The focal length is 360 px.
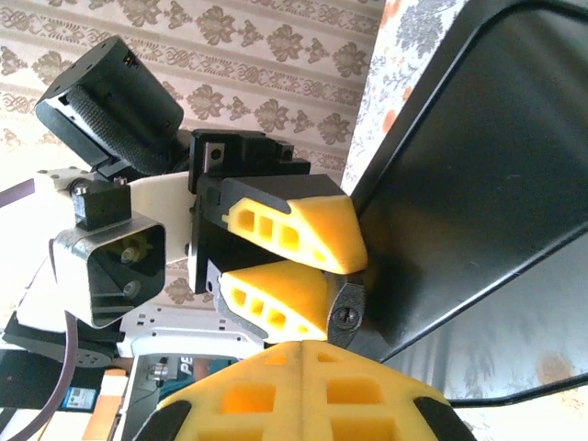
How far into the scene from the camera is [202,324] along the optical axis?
1.573 feet

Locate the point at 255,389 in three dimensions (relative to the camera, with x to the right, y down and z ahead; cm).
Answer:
(-0.8, 3.4, 7.1)

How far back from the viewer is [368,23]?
720 millimetres

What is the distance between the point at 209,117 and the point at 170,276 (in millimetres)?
346

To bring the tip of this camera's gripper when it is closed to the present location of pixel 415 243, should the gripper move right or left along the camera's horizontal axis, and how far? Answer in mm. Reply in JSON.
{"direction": "right", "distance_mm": 43}

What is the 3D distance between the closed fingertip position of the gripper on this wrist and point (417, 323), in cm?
6.0

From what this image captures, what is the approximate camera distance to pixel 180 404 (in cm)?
6.2

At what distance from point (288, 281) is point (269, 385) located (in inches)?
4.41

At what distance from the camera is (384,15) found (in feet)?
2.084

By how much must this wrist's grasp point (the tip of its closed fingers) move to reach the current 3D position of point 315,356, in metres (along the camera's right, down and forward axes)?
(0.003, -0.005, -0.013)

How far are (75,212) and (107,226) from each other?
1.3cm

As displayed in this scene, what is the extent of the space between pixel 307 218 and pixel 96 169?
0.175 m

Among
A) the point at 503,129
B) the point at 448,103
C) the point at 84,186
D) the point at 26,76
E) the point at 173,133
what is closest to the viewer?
the point at 503,129

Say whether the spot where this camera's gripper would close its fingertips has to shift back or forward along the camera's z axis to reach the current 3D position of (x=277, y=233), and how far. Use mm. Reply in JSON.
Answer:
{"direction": "forward", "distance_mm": 64}

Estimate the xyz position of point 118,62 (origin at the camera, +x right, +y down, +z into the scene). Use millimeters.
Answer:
(-101, -89, 201)

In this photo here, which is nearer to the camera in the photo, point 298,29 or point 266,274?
point 266,274

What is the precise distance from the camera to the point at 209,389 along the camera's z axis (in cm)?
6.7

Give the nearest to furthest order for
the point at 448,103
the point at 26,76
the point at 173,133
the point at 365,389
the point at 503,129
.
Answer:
the point at 365,389 → the point at 503,129 → the point at 448,103 → the point at 173,133 → the point at 26,76

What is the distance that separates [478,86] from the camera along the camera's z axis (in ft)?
0.346

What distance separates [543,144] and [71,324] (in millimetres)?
430

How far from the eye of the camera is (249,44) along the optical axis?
69.4 centimetres

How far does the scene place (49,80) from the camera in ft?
2.147

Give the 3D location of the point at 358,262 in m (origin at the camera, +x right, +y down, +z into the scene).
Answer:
(0.026, 0.017, 0.149)

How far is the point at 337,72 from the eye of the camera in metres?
0.740

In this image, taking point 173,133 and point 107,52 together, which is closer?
point 107,52

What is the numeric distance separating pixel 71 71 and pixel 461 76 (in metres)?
0.224

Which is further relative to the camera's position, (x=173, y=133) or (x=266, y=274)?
(x=173, y=133)
